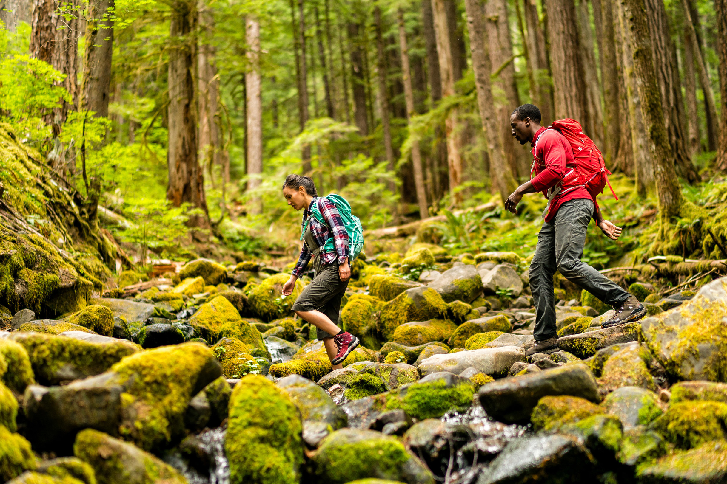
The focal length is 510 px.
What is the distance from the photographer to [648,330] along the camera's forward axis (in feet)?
12.4

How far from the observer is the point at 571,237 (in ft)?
14.9

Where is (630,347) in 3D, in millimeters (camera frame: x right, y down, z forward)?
(2030, 801, 3856)

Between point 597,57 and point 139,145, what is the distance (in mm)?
39960

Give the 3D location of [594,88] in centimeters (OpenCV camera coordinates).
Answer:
(830, -550, 1820)

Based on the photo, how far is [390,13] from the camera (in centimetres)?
2249

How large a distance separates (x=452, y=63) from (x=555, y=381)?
18.1 metres

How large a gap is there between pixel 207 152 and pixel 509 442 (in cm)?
1181

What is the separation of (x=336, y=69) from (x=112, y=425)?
27447 millimetres

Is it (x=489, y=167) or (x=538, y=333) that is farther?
(x=489, y=167)

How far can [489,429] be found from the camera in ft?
10.7

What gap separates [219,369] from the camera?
328cm

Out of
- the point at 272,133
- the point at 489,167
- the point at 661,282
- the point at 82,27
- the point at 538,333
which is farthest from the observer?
the point at 272,133

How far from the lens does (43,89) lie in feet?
24.1

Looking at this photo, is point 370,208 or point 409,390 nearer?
point 409,390

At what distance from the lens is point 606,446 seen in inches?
113

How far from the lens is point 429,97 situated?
24435 millimetres

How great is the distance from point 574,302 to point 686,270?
1.42 m

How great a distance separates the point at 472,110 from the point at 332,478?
16361mm

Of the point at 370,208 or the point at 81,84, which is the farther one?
the point at 370,208

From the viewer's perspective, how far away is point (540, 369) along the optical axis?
4.10 metres

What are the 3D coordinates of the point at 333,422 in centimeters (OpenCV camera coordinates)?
(-19, 118, 332)

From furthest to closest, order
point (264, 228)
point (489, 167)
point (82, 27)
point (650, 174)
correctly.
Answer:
point (489, 167) → point (264, 228) → point (650, 174) → point (82, 27)
